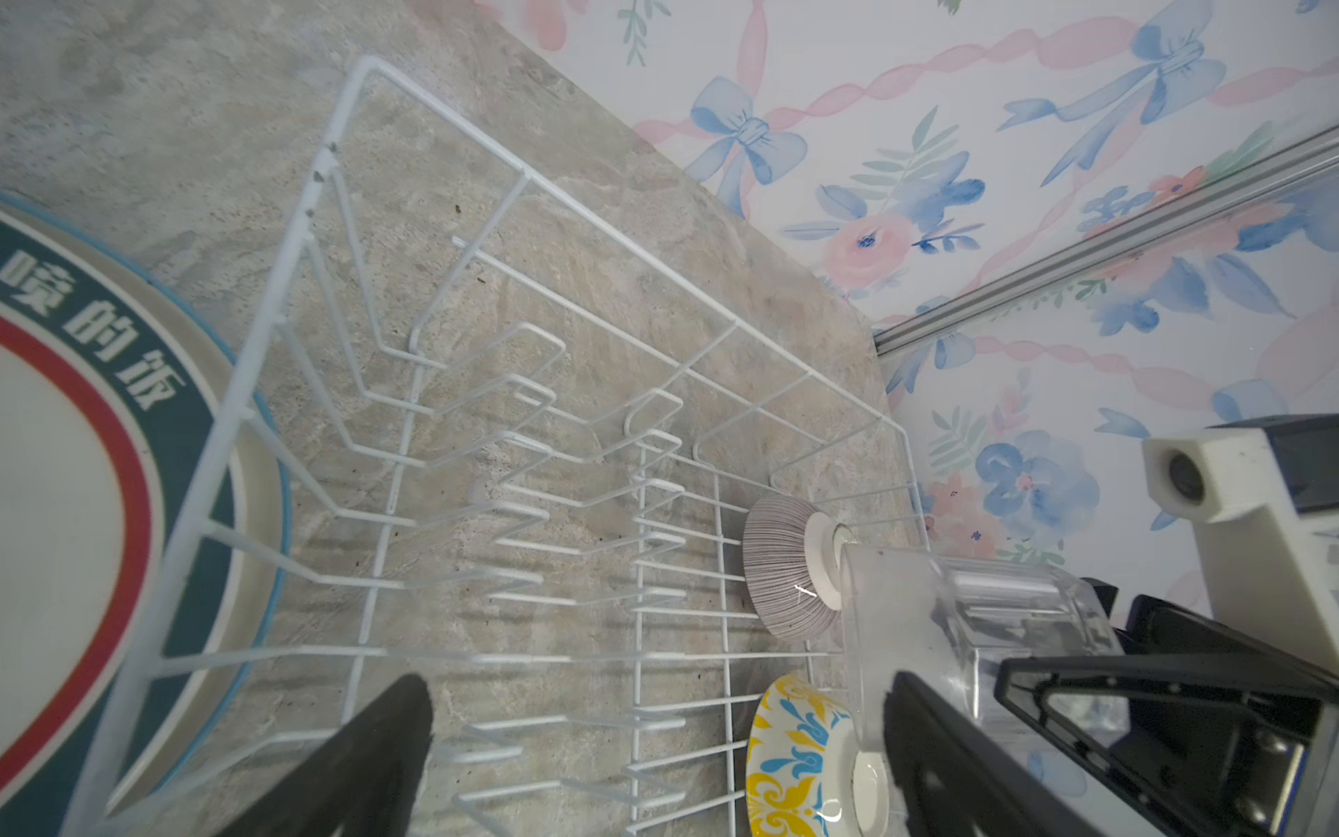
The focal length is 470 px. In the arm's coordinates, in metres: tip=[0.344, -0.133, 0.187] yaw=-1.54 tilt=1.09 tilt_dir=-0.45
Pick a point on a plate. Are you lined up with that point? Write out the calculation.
Plate: at (114, 367)
Spot straight below the gripper: (394, 683)
Offset right in the image ≈ -0.113 m
Offset up in the image ≈ 0.087 m
Image right, in the arm's axes = (cos(yaw), sin(yaw)) = (cos(-1.54), sin(-1.54)) = (0.031, -1.000)
Image up, in the arm's axes = (-sin(yaw), cos(yaw)) = (1.000, 0.031)
Move = offset right × image right + offset up × image up = -0.113 × (0.031, -1.000) + 0.087 × (1.000, 0.031) = (0.083, 0.116) m
Target = tip + move = (0.344, -0.133) + (0.083, 0.116) = (0.427, -0.017) m
Length of the move = √(0.083² + 0.116²) = 0.143 m
Lined up (within 0.02 m)? 0.143 ≥ 0.02, so no
